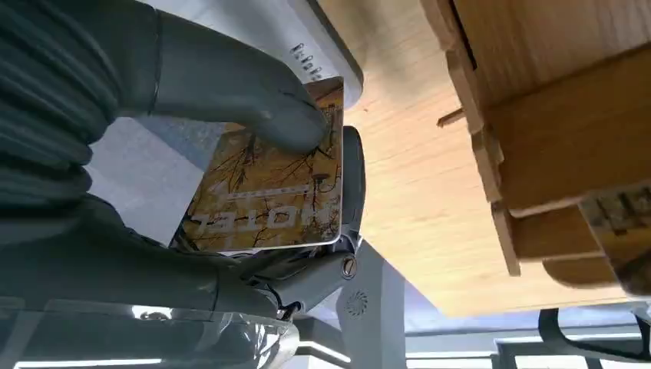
Q1. Which of the two, pixel (x=582, y=294) or pixel (x=369, y=216), is further from the camera? Reply in plain English.
A1. Between pixel (x=582, y=294) and pixel (x=369, y=216), the greater distance from the camera belongs to pixel (x=582, y=294).

Q2. Estimate how far pixel (x=582, y=294) lies from pixel (x=601, y=294) in the physical scene. Reply in plain English.
A2. Straight-line distance, pixel (x=601, y=294) to pixel (x=582, y=294): 0.8 in.

Q3. What depth does the camera see pixel (x=601, y=294) at? Reply in plain English.
A3. The depth of pixel (x=601, y=294) is 15.4 in.

